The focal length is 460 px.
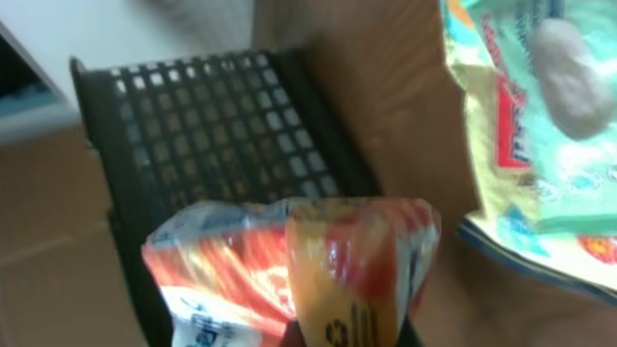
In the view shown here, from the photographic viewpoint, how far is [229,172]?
514 millimetres

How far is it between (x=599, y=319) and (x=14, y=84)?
0.920m

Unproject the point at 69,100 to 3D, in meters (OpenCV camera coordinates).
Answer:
(-0.445, -0.136, 0.882)

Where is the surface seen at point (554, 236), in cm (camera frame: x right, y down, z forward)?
(10.8, 2.8, 19.2)

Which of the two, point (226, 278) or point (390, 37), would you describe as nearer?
point (226, 278)

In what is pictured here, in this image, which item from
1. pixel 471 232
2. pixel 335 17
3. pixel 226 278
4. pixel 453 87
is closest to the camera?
pixel 226 278

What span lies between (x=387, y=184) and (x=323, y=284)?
42.3 cm

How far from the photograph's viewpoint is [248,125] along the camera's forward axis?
0.559m

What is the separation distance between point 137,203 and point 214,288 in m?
0.383

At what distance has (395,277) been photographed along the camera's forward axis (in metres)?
0.073

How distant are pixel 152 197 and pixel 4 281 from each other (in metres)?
0.544

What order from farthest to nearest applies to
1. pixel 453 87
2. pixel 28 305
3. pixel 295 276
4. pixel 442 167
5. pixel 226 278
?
pixel 28 305 > pixel 442 167 > pixel 453 87 > pixel 226 278 > pixel 295 276

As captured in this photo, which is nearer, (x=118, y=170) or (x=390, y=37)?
(x=390, y=37)

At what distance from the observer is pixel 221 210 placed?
11.4 centimetres

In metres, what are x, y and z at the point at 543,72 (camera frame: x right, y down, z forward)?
(0.084, -0.036, 0.159)

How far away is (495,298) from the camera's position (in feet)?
1.169

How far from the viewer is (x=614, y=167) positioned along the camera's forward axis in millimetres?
146

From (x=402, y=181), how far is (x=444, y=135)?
11.0 cm

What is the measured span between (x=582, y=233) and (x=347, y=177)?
14.22 inches

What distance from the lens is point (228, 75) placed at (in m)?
0.605

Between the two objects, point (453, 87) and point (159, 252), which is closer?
point (159, 252)

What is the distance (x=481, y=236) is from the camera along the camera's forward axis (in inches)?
9.79

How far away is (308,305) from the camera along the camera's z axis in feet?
0.250
